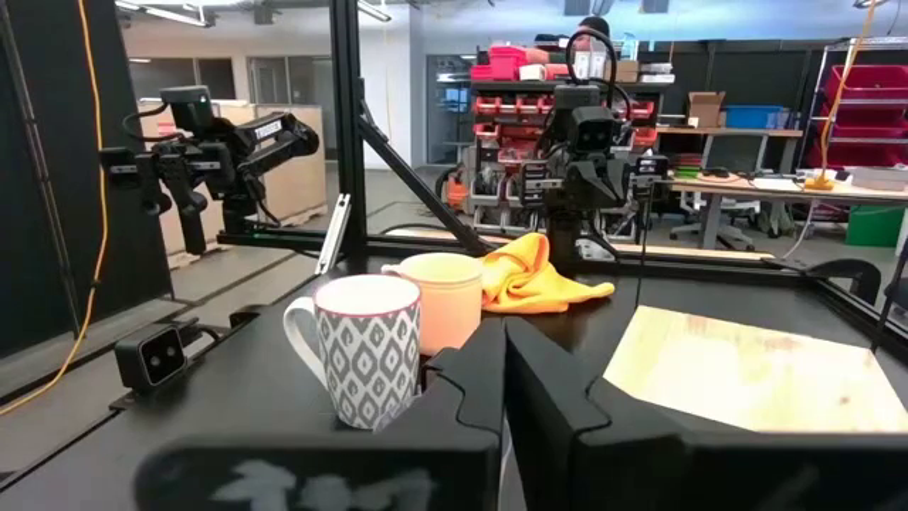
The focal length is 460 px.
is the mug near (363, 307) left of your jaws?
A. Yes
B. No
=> A. Yes
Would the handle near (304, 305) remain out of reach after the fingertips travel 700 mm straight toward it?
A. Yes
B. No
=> B. No
